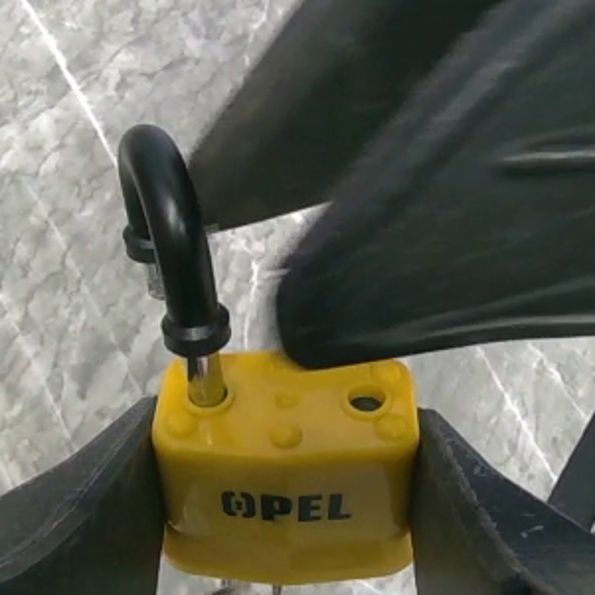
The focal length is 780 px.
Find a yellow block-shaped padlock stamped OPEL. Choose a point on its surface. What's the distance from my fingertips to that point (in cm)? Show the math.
Where the fingertips would meet: pixel (296, 423), depth ≈ 14.9 cm
Yellow block-shaped padlock stamped OPEL: pixel (287, 475), depth ≈ 12.3 cm
Forward = object depth - fingertip depth = 12.3 - 14.9 = -2.6 cm
Right of the fingertips ≈ 0.0 cm
Down from the fingertips ≈ 0.5 cm
Total distance = sqrt(forward^2 + right^2 + down^2) = sqrt((-2.6)^2 + 0.0^2 + 0.5^2) = 2.6 cm
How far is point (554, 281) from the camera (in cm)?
10.1
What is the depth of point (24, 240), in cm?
34.8
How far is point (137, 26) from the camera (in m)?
0.40
